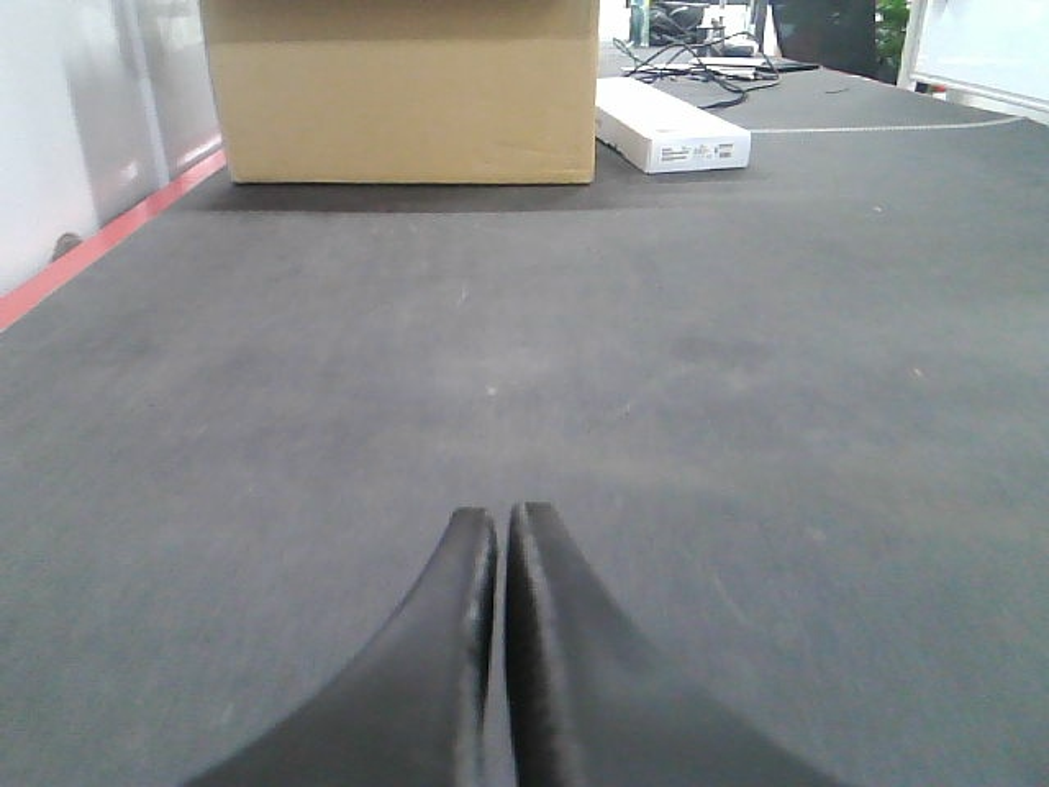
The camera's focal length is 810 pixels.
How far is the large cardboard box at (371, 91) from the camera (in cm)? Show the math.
True span ≈ 39.5 cm
Endpoints: (215, 91), (594, 91)
Span in pixels = 594 - 215 = 379 px
Distance from the camera = focal length · true span / span in pixels = 810 · 39.5 / 379 = 84.4 cm
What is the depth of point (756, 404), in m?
0.446
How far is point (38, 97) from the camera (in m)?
0.797
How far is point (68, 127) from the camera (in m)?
0.853
